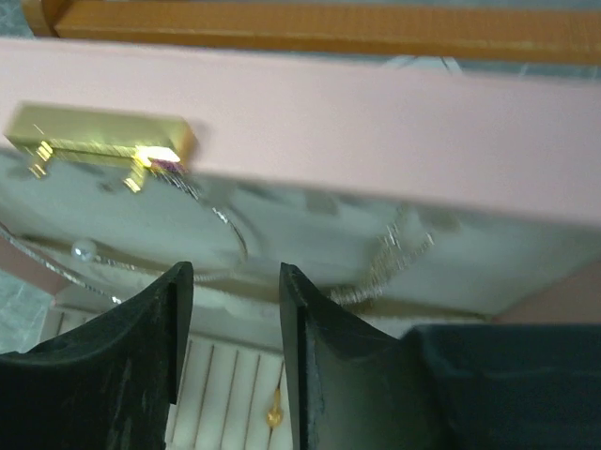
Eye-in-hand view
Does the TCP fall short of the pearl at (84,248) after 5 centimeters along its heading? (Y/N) N
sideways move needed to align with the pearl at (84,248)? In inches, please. Left by 2.8 inches
